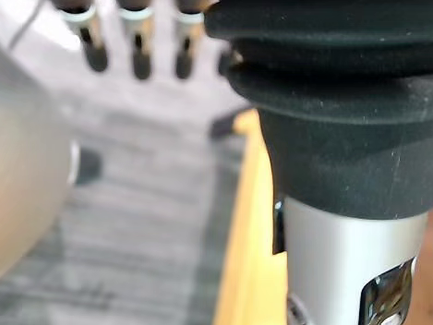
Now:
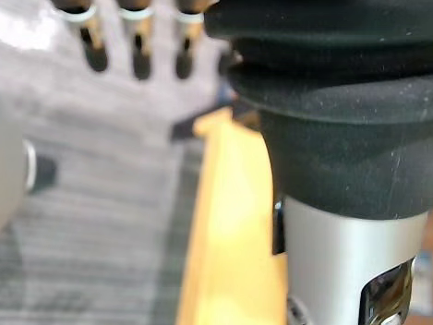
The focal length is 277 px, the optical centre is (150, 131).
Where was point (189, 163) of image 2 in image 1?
[229, 161]
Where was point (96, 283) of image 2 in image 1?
[136, 275]
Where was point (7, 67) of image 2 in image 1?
[58, 66]
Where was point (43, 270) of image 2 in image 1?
[88, 257]
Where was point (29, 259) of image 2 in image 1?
[75, 247]
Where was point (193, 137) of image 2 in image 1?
[233, 134]
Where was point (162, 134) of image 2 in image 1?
[201, 131]
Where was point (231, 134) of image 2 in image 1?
hidden
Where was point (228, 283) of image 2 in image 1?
[272, 282]
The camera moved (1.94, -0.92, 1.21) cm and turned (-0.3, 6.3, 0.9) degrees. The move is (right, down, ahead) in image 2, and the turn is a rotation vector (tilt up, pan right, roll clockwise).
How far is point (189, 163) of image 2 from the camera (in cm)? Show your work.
Same point in image 1: (229, 161)
Lens distortion: small
With the camera's turn undone = (229, 161) rotated by (0.3, -6.3, -0.9) degrees = (197, 158)
Parallax in x = 197 - 189 = 8 px, too small to triangulate
Depth ~ 63.0 cm
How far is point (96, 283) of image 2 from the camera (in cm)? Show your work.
Same point in image 1: (136, 275)
Lens distortion: small
With the camera's turn undone = (136, 275) rotated by (0.3, -6.3, -0.9) degrees = (108, 275)
Parallax in x = 108 - 96 = 12 px
Pixels from centre = 108 - 150 = -42 px
Depth = (focal length * move right - pixels from centre * move ahead) / parallax = (277 * 1.94 - (-42) * 1.21) / 12 = (537.38 - (-50.82)) / 12 = 588.2 / 12 = 49.0 cm
